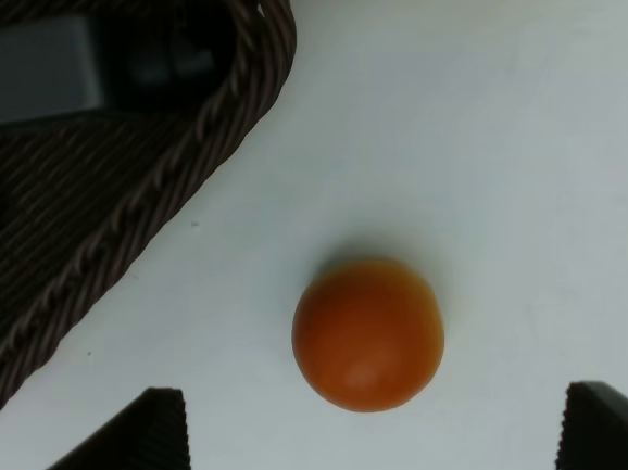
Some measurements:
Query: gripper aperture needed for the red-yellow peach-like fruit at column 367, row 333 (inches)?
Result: Maybe 2.6 inches.
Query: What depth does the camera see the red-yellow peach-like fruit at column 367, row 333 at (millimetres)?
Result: 268 millimetres.
